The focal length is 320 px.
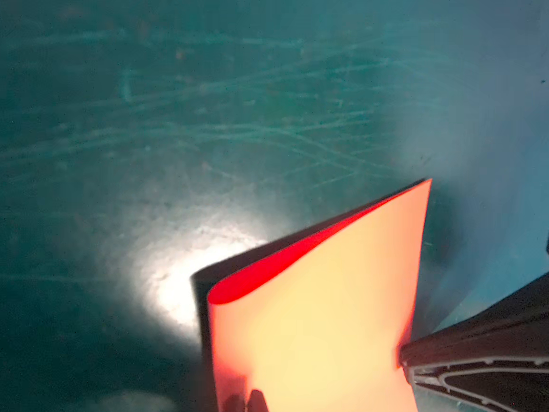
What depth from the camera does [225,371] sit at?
85 mm

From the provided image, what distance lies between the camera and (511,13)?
5.15 inches

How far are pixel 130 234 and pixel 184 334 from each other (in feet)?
0.094

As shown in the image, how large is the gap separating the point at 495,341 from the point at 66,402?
0.476 ft

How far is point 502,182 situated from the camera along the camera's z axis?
0.558 ft

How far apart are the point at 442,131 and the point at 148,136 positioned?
0.107 meters

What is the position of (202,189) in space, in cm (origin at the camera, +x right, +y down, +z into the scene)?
(-1.6, -0.3, 7.0)

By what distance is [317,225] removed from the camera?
95 millimetres

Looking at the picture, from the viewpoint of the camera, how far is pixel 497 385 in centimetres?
14.1

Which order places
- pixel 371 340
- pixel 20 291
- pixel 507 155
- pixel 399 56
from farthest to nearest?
pixel 507 155 → pixel 371 340 → pixel 399 56 → pixel 20 291

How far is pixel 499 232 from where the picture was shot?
0.187 meters

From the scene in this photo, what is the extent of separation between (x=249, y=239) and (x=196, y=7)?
4.8cm

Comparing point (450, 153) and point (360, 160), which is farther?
point (450, 153)

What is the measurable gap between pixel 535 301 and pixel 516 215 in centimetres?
7.6

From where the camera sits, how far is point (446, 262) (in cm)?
15.6

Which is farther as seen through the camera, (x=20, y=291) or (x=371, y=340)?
(x=371, y=340)

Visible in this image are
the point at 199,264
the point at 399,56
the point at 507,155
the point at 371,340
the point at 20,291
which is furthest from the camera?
the point at 507,155

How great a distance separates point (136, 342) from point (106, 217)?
28mm

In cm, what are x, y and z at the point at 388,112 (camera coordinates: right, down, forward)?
(3.4, -2.6, 10.2)

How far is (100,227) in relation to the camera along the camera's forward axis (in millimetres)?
58

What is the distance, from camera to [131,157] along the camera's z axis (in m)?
0.059

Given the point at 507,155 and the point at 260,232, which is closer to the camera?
the point at 260,232

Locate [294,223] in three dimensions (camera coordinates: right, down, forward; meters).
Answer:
(0.005, 0.005, 0.089)
